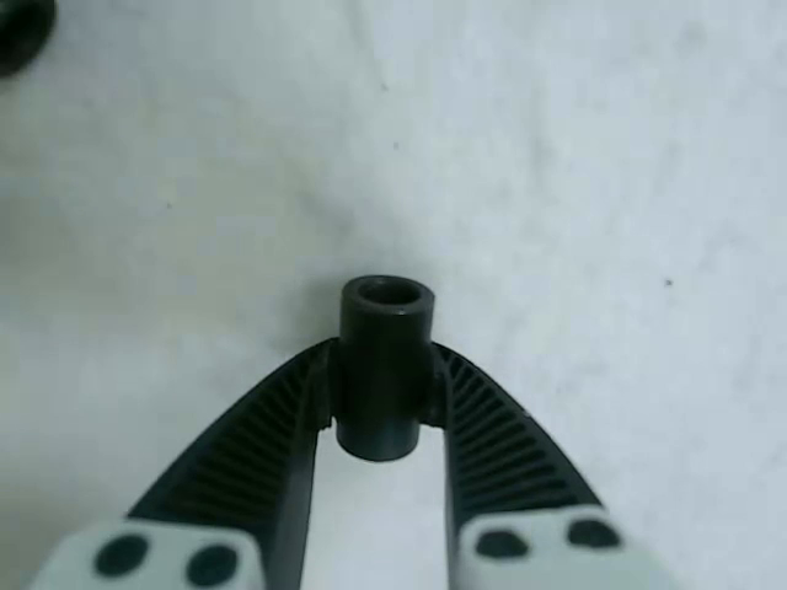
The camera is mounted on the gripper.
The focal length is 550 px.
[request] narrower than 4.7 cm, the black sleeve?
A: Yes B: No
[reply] A
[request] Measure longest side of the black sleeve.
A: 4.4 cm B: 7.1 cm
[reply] A
